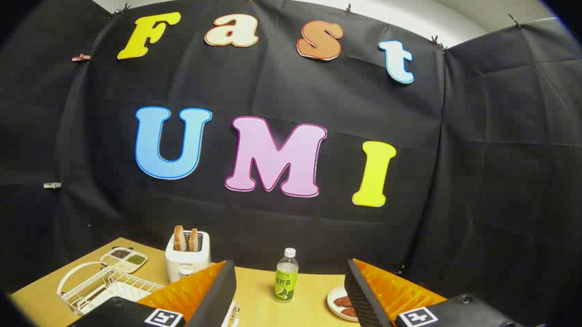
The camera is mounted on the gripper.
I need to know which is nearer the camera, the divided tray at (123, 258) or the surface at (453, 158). Pretty sure it's the divided tray at (123, 258).
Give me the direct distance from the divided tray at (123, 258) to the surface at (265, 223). About 57.2 cm apart.
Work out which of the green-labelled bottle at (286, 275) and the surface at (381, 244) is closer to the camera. It looks like the green-labelled bottle at (286, 275) is nearer.
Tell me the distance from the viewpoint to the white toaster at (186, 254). About 50.0 cm.
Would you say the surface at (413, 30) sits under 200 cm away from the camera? Yes.
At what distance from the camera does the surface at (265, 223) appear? It's about 81.8 cm away.
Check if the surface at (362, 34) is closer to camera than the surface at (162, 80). No.
